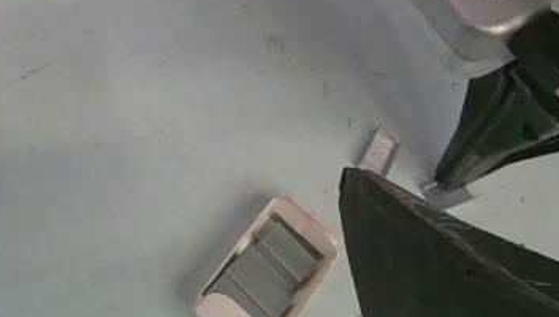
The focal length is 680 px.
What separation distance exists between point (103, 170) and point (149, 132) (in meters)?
0.028

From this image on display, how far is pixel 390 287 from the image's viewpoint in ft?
0.421

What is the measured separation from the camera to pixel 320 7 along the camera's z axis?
361 millimetres

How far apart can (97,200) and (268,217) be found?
2.79 inches

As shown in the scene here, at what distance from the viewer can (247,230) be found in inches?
10.63

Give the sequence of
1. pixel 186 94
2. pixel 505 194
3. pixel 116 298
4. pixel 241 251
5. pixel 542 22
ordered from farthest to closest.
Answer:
pixel 505 194, pixel 186 94, pixel 241 251, pixel 116 298, pixel 542 22

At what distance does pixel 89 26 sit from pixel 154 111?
50mm

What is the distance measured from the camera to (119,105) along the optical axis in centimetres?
28.2

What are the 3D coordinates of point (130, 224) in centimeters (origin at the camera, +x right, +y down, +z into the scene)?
(-5.8, 2.6, 26.1)

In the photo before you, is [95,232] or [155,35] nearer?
[95,232]

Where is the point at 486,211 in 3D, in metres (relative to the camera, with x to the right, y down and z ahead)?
(0.094, 0.024, 0.342)

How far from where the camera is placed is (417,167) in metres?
0.336

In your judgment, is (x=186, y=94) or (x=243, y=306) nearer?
(x=243, y=306)

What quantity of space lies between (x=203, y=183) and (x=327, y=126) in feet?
0.237

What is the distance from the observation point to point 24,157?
253mm

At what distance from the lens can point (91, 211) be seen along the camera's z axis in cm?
25.6

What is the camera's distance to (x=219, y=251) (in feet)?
0.894

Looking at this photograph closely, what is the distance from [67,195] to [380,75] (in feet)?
0.573

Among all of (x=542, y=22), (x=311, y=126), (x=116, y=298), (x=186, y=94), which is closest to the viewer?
(x=542, y=22)

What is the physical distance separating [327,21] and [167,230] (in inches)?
5.94

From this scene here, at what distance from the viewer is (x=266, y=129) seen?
0.310 m

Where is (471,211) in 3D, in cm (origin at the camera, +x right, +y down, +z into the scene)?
(8.6, 2.4, 33.7)

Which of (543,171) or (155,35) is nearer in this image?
(155,35)
